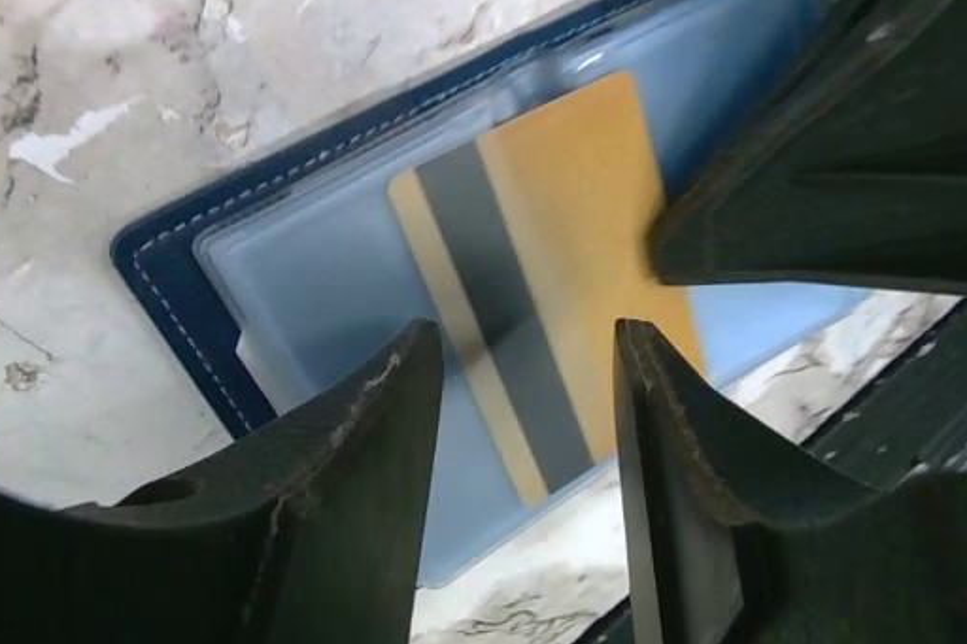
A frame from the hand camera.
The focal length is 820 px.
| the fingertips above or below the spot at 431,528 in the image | above |
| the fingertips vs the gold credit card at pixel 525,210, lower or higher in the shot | lower |
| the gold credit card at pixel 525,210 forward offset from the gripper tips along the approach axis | 1.0 in |
